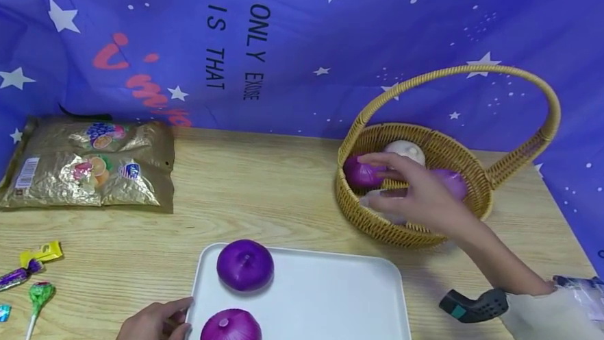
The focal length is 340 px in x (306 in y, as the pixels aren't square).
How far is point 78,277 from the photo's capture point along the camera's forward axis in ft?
1.463

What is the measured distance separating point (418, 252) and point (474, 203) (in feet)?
0.453

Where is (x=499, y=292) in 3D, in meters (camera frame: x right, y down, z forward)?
(0.198, 0.138, 0.355)

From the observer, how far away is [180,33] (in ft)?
1.506

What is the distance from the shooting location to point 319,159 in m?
0.678

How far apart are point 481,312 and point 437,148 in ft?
1.254

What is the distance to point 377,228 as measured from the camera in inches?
20.56

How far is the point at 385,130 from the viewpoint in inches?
25.94

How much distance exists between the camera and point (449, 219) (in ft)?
1.237

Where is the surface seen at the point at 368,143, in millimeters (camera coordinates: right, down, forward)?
(125, -56, 664)

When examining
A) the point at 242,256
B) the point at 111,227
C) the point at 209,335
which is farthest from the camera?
the point at 111,227

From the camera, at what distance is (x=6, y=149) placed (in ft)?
1.737

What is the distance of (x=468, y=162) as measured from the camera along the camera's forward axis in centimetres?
62.9

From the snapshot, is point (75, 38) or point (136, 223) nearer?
point (75, 38)

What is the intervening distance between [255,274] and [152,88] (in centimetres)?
35.5

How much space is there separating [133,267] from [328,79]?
437mm

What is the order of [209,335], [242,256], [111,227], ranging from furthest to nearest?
[111,227]
[242,256]
[209,335]

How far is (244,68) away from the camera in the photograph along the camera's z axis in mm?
481

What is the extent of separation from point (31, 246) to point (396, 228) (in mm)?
542

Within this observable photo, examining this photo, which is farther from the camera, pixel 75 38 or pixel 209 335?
pixel 75 38

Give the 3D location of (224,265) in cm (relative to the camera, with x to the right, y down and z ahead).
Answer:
(-10.7, 14.5, 44.6)

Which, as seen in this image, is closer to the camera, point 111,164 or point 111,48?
point 111,48

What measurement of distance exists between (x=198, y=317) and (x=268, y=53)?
1.338 feet
